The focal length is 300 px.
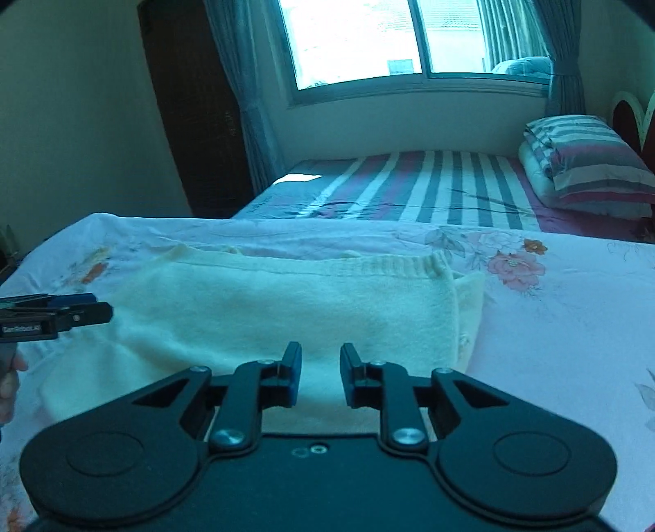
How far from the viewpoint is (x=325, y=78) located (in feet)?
5.380

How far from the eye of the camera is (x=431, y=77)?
135.5 cm

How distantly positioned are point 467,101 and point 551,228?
0.974 m

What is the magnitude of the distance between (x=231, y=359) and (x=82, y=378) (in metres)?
0.182

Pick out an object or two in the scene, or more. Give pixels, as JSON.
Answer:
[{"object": "firmer ribbed band", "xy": [393, 265]}]

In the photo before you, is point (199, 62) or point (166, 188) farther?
point (166, 188)

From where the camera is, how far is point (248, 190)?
2190 millimetres

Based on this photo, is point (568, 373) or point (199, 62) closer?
point (568, 373)

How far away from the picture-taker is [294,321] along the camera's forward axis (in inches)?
9.50

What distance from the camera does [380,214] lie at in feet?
3.379

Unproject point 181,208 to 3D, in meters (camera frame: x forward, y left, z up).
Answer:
(2.532, 1.266, 0.641)

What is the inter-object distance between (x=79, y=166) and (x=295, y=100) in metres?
1.669

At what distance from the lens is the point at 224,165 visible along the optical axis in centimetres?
213.7

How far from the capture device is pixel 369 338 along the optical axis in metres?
0.213

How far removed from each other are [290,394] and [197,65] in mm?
2408

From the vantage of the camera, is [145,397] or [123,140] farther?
[123,140]

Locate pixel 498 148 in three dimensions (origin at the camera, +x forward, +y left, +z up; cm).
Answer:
(138.2, -99.2, 72.6)

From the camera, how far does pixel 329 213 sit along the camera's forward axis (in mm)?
1114
